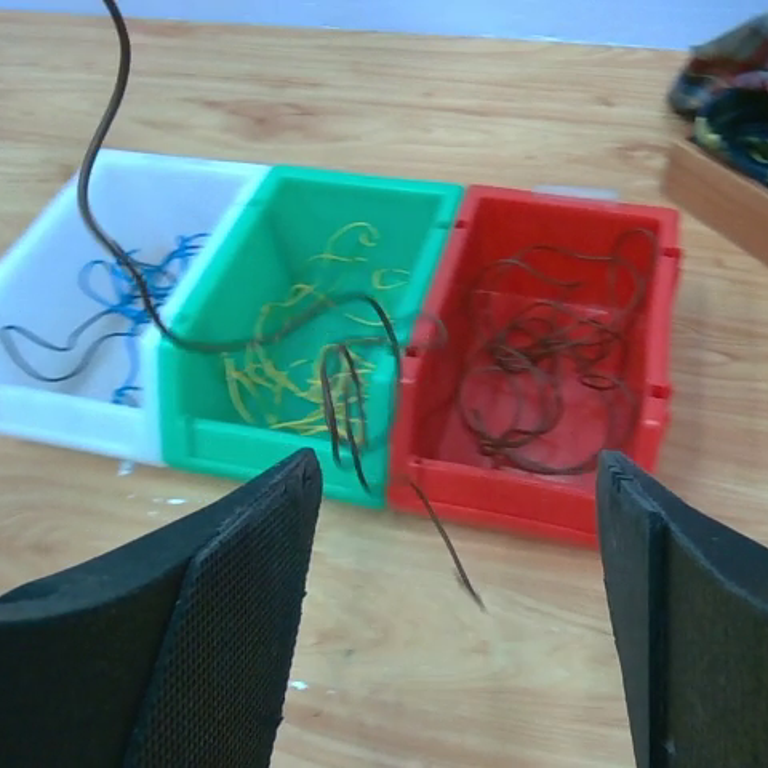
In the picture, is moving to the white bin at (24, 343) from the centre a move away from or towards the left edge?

Towards

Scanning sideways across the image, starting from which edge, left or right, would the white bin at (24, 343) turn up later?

Right

